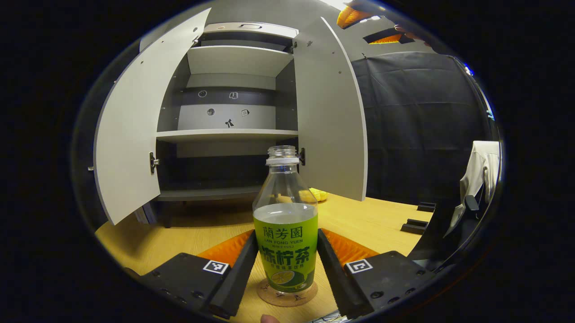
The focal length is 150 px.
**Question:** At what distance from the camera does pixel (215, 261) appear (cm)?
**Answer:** 6.6 cm.

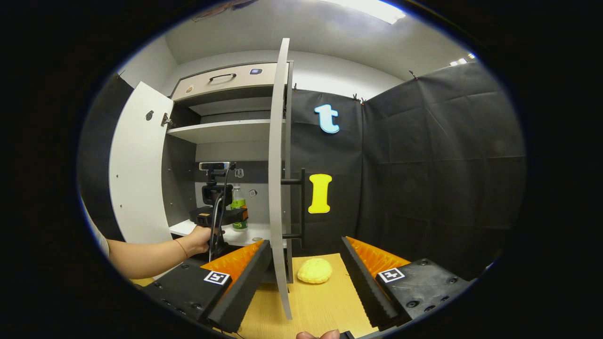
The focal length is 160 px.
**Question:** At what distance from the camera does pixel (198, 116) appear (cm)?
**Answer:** 65.1 cm.

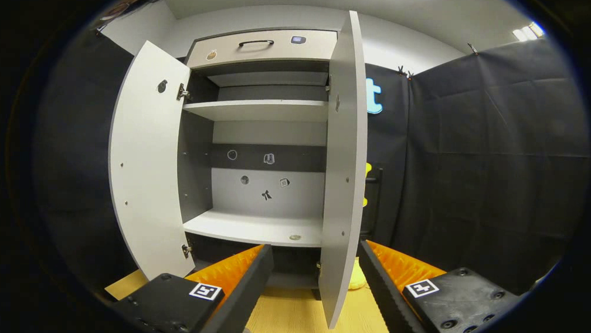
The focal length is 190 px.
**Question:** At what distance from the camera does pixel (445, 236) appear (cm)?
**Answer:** 71.4 cm.

